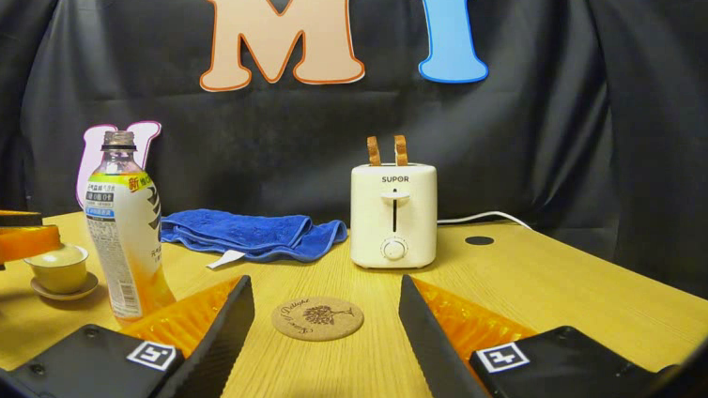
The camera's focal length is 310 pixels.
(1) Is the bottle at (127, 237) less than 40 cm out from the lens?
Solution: Yes
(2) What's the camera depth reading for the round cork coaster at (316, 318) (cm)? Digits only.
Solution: 29.0
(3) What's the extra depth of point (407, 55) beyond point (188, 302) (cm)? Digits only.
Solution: 48.5
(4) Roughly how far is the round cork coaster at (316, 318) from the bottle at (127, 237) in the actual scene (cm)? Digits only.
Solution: 19.9
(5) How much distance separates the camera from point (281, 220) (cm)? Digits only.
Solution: 61.8
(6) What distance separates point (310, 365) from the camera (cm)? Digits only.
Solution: 21.5
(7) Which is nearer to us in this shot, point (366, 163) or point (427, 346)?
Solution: point (427, 346)
